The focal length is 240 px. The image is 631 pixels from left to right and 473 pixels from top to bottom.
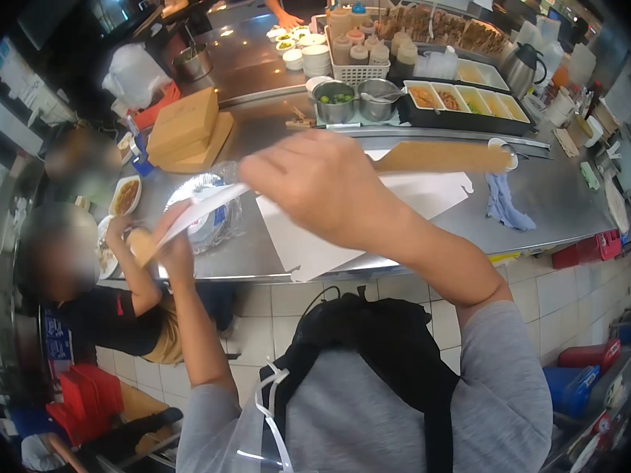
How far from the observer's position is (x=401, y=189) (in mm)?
543

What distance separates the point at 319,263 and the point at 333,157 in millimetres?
386

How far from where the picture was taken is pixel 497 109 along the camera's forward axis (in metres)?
0.534

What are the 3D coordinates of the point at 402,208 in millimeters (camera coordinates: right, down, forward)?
(67, -22, 176)

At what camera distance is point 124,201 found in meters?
0.645

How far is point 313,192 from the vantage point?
0.144 meters

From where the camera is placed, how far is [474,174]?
53.9 centimetres

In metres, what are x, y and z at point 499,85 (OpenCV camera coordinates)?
(0.768, -0.633, 0.636)

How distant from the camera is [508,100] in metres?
0.527

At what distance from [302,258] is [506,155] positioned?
2.075 ft

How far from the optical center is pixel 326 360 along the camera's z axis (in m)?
0.288

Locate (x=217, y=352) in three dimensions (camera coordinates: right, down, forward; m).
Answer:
(-0.167, 0.199, 0.356)

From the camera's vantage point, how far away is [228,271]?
0.536 m

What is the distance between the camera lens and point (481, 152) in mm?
516
